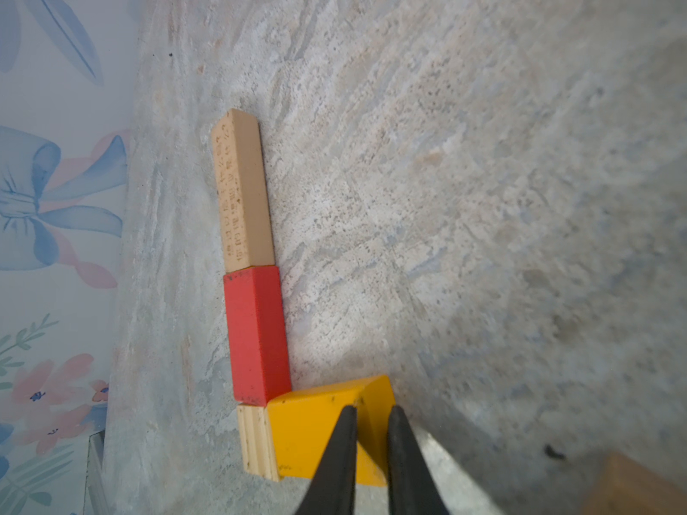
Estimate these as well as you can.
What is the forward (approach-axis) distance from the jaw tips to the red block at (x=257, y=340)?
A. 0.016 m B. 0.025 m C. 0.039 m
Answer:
C
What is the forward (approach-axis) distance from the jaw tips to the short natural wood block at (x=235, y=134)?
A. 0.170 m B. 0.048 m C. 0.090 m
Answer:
C
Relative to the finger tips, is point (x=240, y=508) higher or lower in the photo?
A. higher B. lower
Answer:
B
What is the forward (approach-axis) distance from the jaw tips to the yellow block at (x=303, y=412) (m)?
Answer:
0.013 m.
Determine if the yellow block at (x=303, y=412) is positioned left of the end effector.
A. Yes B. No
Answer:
A
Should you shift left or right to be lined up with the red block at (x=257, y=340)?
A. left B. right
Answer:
A
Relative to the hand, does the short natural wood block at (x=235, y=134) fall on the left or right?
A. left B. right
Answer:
A
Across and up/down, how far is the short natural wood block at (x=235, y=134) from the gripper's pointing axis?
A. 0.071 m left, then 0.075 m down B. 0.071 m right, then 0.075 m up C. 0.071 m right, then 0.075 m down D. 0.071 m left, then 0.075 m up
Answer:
D
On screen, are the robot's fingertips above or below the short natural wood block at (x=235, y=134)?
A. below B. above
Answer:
A
